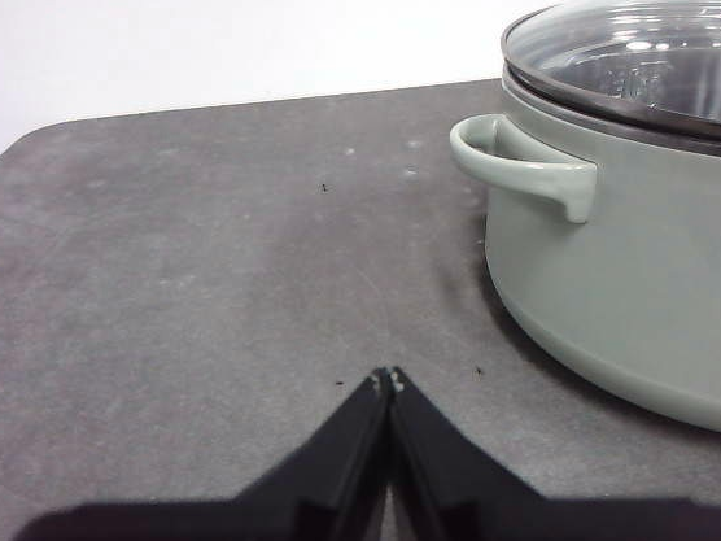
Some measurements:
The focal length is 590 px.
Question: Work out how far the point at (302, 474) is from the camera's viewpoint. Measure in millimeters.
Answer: 85mm

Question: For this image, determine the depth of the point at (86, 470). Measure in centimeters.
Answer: 26.9cm

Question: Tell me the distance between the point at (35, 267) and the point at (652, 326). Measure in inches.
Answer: 15.9in

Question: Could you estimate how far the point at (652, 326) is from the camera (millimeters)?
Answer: 224mm

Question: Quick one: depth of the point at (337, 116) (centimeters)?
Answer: 68.4cm

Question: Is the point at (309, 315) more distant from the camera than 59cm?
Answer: No

